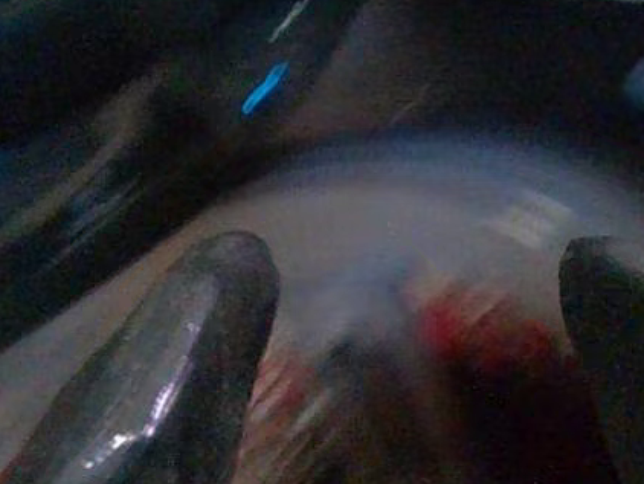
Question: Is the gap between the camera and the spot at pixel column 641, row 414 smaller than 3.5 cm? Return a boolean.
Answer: False

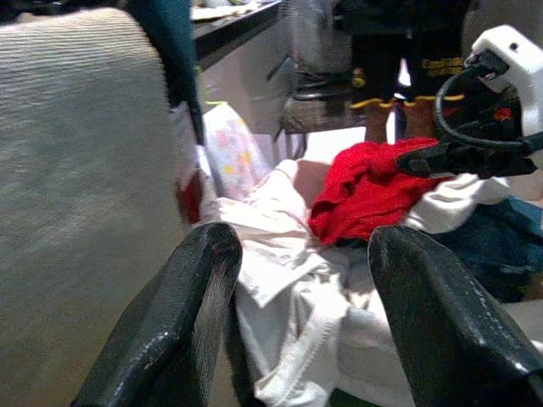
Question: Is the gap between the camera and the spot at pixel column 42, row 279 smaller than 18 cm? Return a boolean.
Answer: True

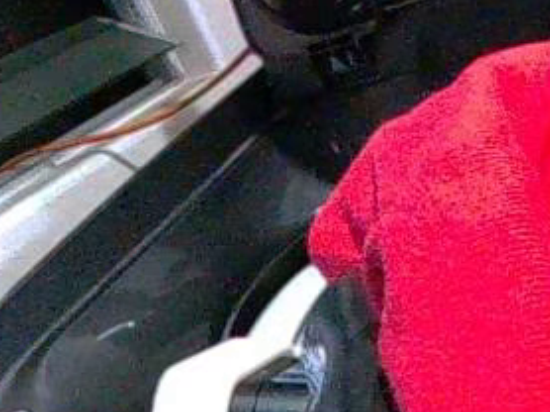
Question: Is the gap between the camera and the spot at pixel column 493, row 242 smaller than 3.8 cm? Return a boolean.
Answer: False

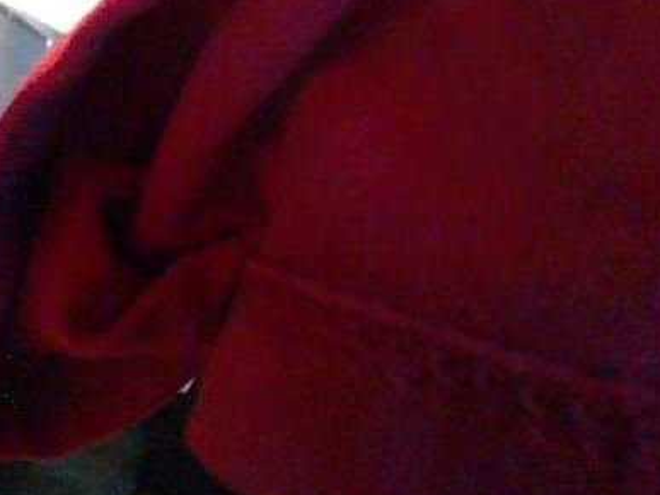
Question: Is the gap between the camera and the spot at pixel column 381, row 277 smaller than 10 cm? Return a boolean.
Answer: True

